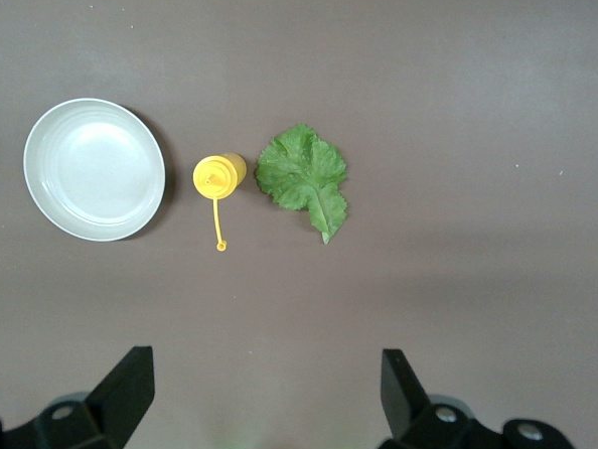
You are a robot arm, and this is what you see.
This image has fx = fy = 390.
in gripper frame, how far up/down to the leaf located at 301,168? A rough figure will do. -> 8cm up
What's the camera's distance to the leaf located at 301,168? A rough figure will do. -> about 55cm
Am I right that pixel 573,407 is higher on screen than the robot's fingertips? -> no
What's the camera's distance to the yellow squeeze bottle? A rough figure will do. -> about 41cm
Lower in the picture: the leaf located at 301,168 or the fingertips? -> the fingertips
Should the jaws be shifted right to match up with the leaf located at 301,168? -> yes
